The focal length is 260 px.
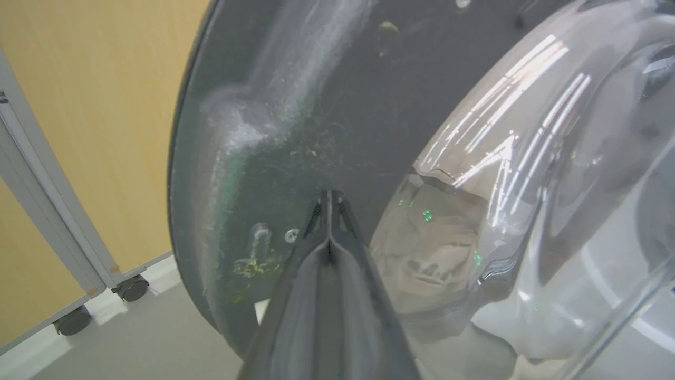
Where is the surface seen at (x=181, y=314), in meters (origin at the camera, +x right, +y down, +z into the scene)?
(-0.378, 0.327, 0.625)

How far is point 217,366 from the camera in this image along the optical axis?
20.86 inches

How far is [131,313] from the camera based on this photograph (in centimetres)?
61.7

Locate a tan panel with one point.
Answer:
(78, 132)

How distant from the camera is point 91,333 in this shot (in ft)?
1.922

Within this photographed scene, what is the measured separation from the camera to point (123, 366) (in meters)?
0.526

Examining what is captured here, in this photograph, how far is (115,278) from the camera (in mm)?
614

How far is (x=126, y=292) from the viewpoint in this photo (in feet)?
2.068

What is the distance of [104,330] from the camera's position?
59.0 centimetres

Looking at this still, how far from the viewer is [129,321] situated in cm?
60.4

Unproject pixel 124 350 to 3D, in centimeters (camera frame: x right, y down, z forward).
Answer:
(-47.6, 37.9, 55.5)
